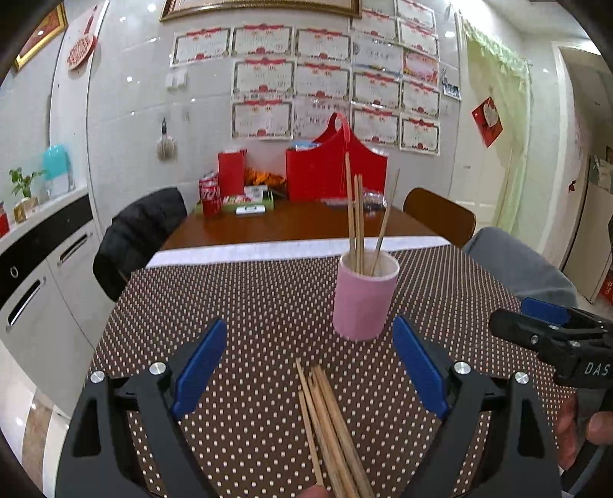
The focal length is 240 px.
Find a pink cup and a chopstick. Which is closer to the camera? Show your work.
Pink cup: at (363, 300), depth ≈ 28.6 cm
Chopstick: at (377, 249), depth ≈ 32.7 cm
Compare the depths: 28.6 < 32.7
Closer: pink cup
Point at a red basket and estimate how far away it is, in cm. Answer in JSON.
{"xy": [316, 172], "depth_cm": 87.5}
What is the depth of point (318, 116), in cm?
93.9
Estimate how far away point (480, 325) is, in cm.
33.0
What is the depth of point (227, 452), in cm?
16.9
